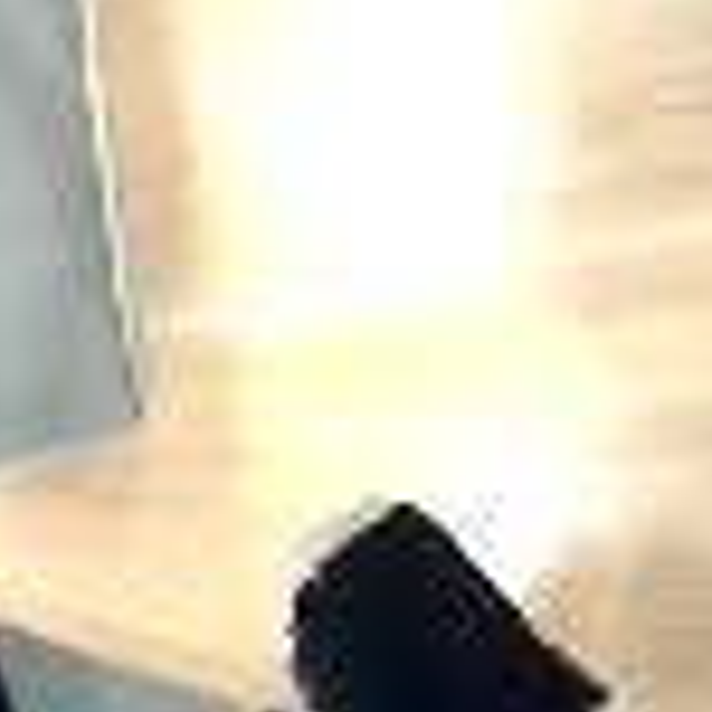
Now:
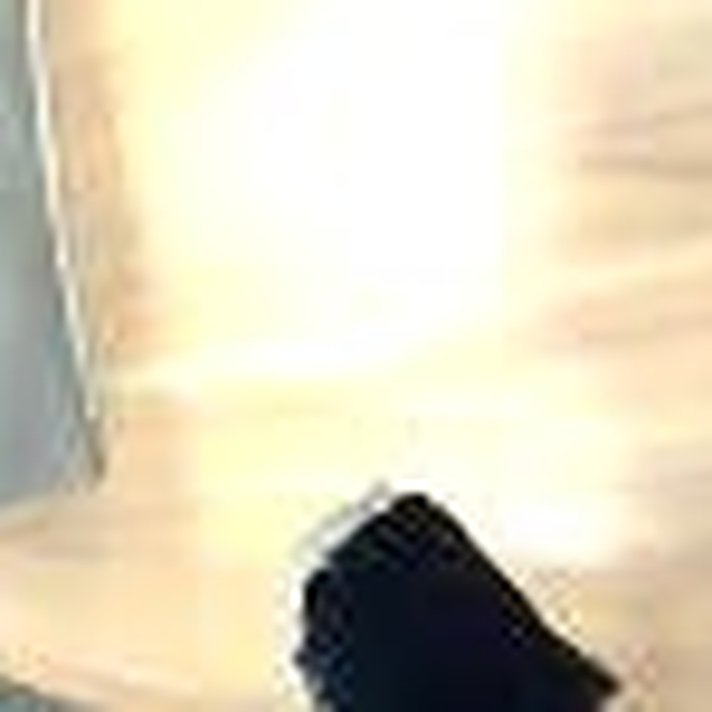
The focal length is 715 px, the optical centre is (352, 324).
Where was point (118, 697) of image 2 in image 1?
[138, 650]
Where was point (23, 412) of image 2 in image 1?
[62, 351]
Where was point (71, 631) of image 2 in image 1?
[95, 581]
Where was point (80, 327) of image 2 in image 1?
[121, 265]
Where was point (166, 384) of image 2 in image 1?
[202, 328]
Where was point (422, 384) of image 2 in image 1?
[459, 333]
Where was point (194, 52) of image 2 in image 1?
out of view
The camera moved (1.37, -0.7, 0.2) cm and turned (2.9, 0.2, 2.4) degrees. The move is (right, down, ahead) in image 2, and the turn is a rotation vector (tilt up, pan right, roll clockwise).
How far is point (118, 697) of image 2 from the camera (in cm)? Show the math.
In image 1: (138, 650)
Lens distortion: too large to triangulate
Depth by eye ≈ 40.7 cm
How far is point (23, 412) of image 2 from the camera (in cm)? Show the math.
In image 1: (62, 351)
Lens distortion: too large to triangulate
Depth by eye ≈ 34.1 cm
